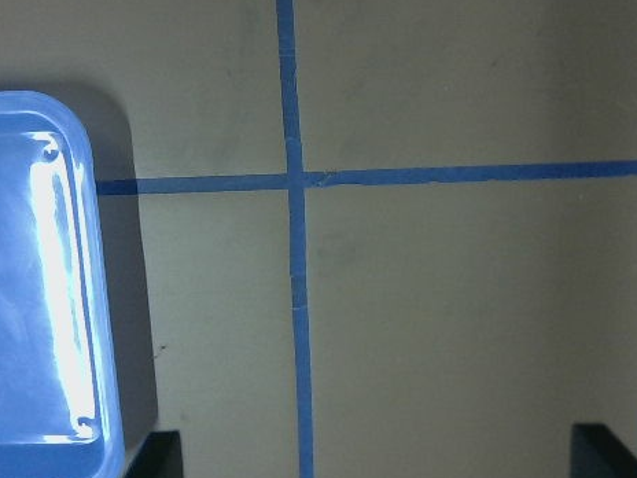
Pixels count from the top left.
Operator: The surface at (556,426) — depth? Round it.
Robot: 0.44 m
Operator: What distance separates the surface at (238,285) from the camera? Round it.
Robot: 0.42 m
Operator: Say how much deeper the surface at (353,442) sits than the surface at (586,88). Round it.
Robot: 0.06 m
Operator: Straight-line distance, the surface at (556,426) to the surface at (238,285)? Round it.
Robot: 0.24 m
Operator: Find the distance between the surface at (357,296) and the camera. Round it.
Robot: 0.42 m
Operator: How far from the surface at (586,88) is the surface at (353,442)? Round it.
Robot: 0.28 m
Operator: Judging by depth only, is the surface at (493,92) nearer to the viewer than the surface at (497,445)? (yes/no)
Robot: yes
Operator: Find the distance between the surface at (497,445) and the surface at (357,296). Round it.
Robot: 0.14 m
